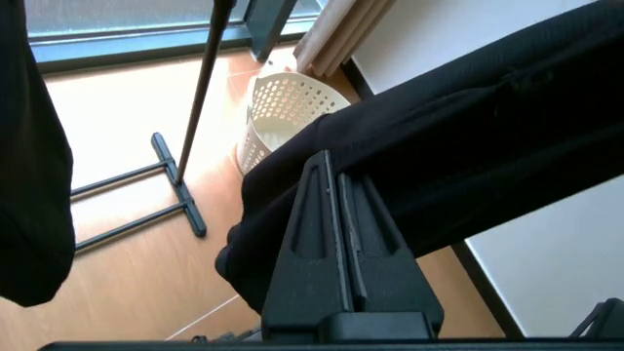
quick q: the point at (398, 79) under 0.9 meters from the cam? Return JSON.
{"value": false}
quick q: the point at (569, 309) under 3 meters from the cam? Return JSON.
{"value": true}
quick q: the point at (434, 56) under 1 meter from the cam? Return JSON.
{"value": false}
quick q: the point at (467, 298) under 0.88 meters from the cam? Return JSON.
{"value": false}
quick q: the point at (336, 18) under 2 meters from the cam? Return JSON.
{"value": true}
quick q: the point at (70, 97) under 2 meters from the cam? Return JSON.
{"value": true}
